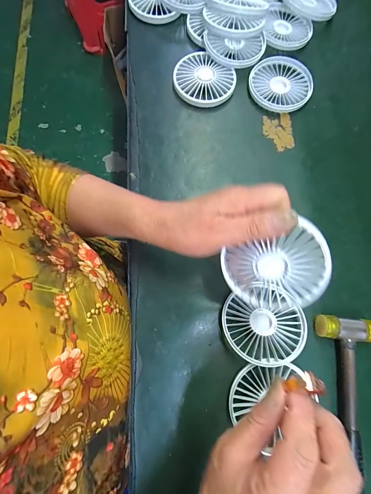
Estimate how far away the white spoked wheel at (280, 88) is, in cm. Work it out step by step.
Edge pixels: (248, 84), (313, 84)
Actual span ≈ 9.5 cm
Span in the image = 313 − 248 = 65 px
Focal length ≈ 260 px
Depth = focal length × actual span ÷ span in the image = 260 × 9.5 ÷ 65 = 38.0 cm
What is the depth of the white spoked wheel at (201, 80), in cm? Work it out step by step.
Edge pixels: (172, 79), (236, 79)
Actual span ≈ 9.1 cm
Span in the image = 236 − 172 = 64 px
Depth = focal length × actual span ÷ span in the image = 260 × 9.1 ÷ 64 = 37.0 cm
